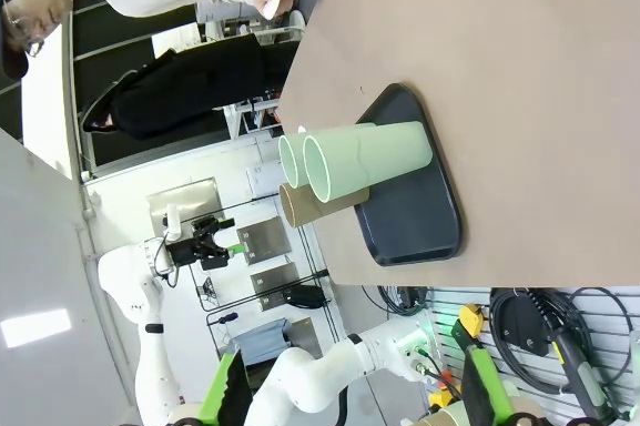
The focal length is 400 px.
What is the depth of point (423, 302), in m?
1.002
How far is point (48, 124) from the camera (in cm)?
331.1
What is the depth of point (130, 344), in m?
3.555
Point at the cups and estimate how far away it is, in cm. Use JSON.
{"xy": [367, 160], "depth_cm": 48.5}
